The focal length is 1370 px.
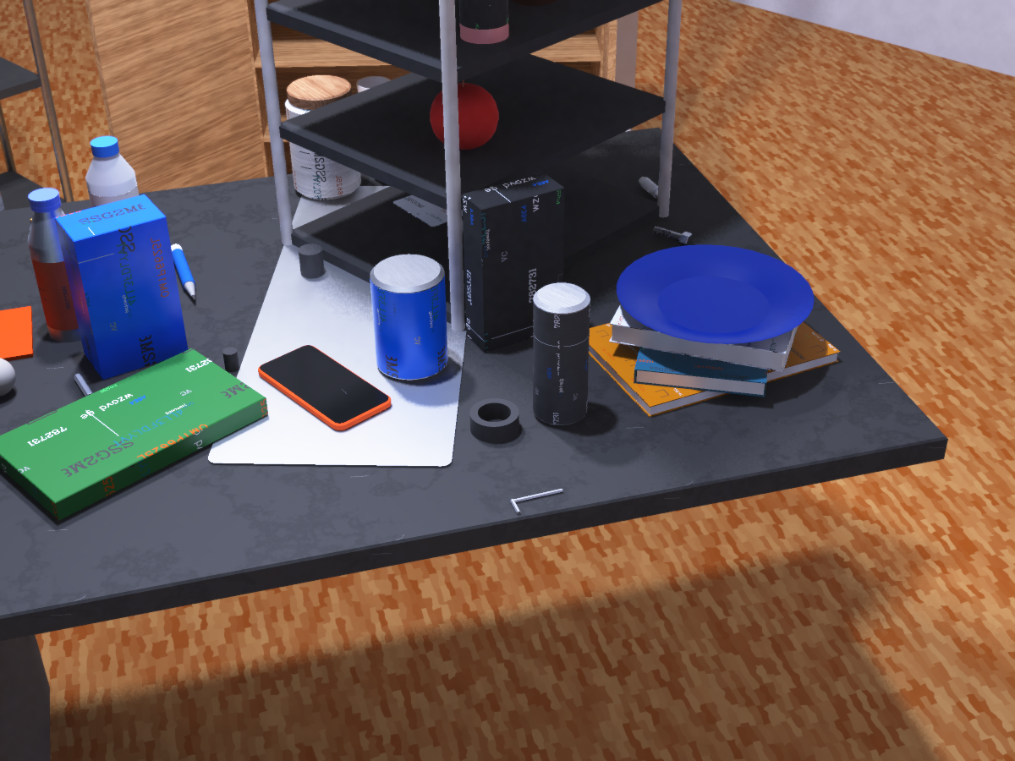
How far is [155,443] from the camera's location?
49.92 inches

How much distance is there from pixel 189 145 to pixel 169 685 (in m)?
1.23

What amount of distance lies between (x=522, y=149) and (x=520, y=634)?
102.1 centimetres

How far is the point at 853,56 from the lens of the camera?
441.1 cm

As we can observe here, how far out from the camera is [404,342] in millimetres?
1357

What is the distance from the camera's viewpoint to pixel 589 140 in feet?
4.98

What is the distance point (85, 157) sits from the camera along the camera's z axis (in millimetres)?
3824

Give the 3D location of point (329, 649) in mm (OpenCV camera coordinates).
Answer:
(-291, 440, 2234)

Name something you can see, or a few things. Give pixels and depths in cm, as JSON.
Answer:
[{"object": "can", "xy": [561, 353], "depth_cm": 127.2}]

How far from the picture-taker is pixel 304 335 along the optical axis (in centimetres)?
146.2

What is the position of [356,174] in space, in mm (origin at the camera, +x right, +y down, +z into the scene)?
(-191, -261, 1732)

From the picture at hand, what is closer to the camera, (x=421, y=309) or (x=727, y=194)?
(x=421, y=309)

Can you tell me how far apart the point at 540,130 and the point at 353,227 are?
0.864ft

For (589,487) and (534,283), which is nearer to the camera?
(589,487)

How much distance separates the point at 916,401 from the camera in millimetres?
2803

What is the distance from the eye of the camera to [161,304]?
4.569 feet

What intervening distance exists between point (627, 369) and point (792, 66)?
3.22 m
